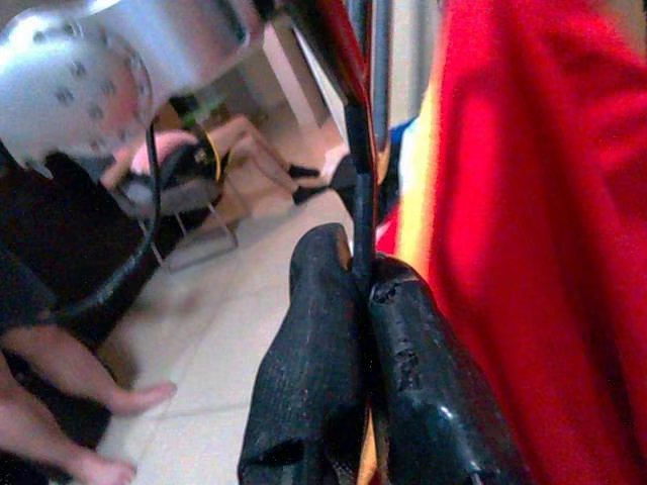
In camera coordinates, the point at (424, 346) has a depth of 0.063 m.
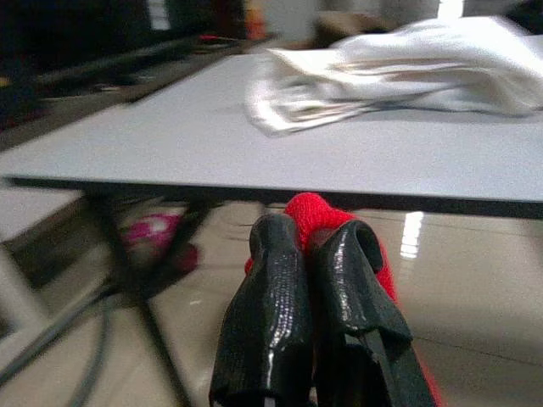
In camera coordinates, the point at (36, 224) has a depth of 0.935 m.
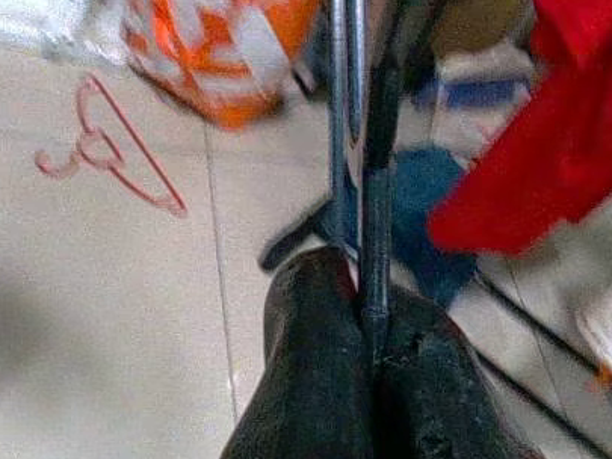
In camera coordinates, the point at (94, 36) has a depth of 1.109 m.
